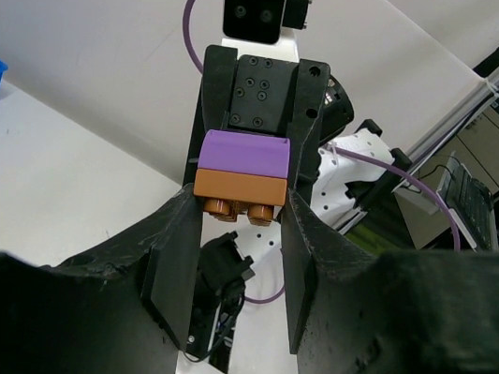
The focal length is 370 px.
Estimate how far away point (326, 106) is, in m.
0.321
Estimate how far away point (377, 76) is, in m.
0.693
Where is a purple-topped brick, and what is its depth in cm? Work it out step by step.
Position in the image: (227, 151)
Edges: (201, 148), (288, 158)
Apparent size = sqrt((288 - 201)^2 + (158 - 148)^2) = 88 px
Actual size: about 3.2 cm
Distance = focal length * actual size / apparent size = 370 * 3.2 / 88 = 13.5 cm
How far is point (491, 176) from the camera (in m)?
2.860
